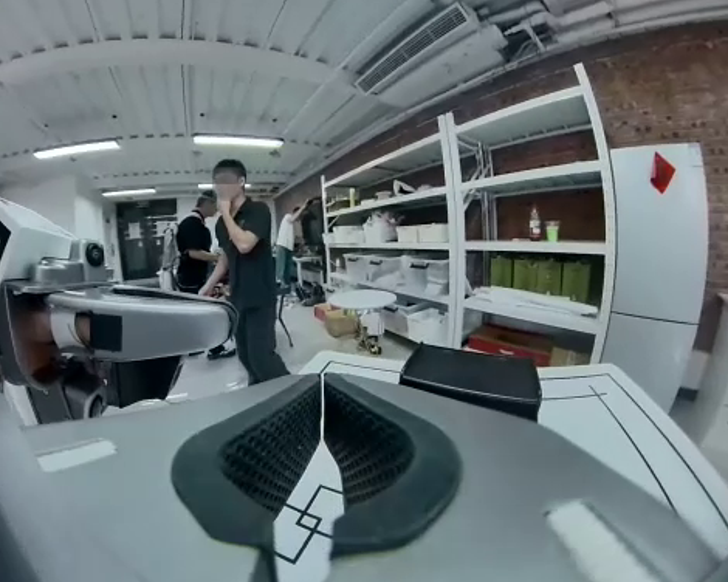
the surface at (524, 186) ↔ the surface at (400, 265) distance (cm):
126
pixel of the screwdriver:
not in the image
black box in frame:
yes
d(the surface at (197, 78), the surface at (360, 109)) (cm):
219
